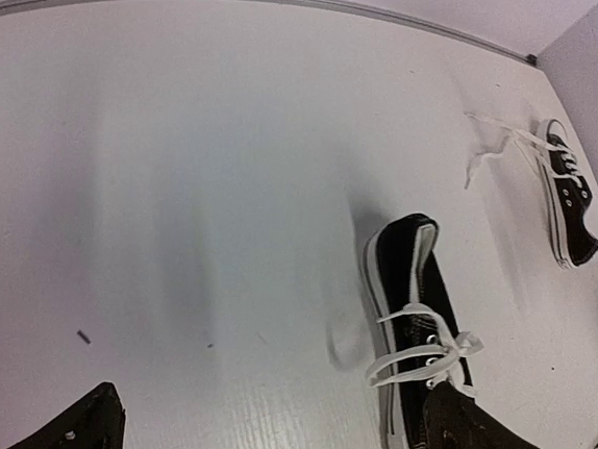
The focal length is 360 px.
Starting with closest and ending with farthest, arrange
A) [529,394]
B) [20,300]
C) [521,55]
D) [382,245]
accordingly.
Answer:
[20,300] < [382,245] < [529,394] < [521,55]

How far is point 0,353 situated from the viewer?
0.589 feet

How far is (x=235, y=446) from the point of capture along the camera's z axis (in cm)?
21.9

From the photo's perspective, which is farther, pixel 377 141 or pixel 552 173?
pixel 552 173

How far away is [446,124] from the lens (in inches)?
15.97

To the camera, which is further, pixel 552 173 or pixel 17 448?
pixel 552 173

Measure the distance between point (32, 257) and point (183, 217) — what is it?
0.406 feet

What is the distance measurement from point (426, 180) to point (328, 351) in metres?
0.21

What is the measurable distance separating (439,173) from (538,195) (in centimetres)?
20.7

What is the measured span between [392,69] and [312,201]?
22.8 centimetres

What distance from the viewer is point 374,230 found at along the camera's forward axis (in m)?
0.32

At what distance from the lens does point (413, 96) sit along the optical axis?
0.40 m

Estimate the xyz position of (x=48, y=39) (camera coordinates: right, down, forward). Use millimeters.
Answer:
(-256, -193, 267)

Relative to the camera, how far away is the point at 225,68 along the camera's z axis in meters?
0.32

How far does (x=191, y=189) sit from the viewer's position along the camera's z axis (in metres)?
0.27

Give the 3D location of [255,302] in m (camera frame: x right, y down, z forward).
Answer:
(-0.032, 0.058, 0.260)

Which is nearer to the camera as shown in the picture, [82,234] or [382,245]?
[82,234]

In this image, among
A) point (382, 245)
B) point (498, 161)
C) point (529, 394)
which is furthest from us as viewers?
point (498, 161)

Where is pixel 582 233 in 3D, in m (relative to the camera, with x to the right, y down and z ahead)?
(0.398, 0.013, 0.388)

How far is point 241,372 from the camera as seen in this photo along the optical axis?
23.9cm

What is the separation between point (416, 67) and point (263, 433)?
0.45 m

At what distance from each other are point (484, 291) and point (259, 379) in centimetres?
25.3

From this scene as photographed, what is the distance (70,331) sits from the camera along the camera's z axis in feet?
0.68
